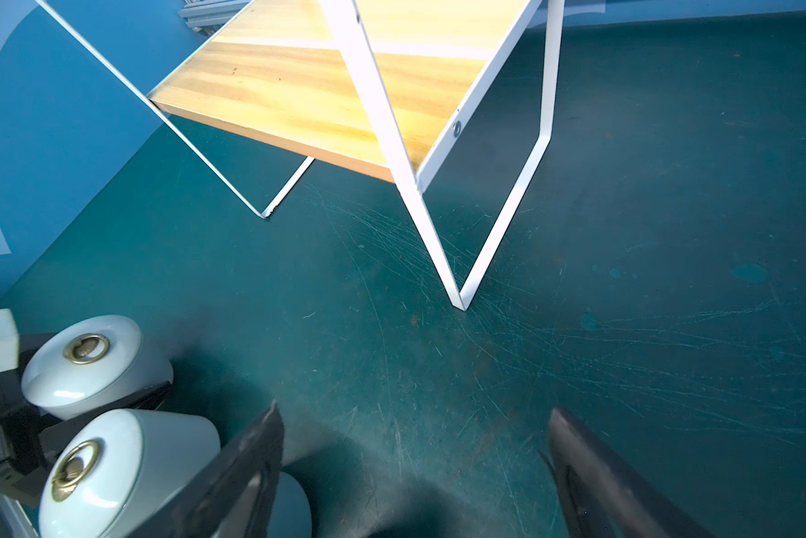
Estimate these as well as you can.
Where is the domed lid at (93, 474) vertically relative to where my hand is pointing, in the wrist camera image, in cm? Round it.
Down: 11 cm

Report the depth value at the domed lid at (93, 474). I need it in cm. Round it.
~19 cm

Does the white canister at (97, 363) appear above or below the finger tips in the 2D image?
Above

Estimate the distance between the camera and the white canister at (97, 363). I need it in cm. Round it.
~25 cm

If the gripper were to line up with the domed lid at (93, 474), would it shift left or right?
Left

